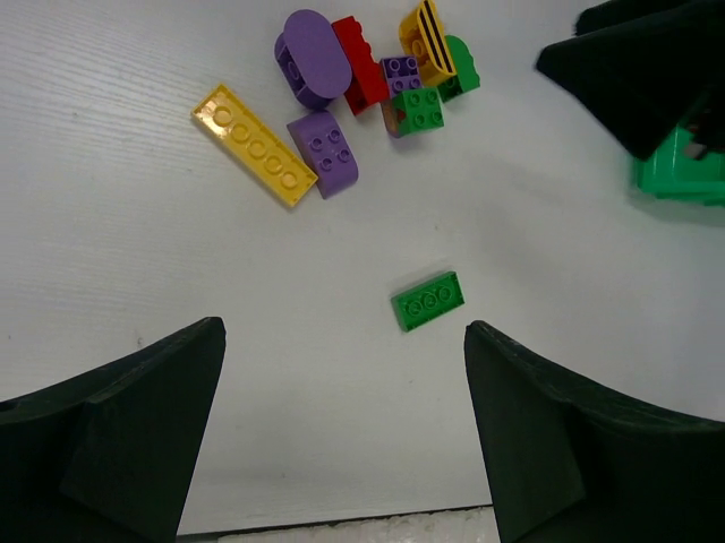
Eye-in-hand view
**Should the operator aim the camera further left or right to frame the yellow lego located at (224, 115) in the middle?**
left

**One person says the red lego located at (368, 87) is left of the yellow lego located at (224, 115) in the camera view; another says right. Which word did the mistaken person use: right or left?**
left

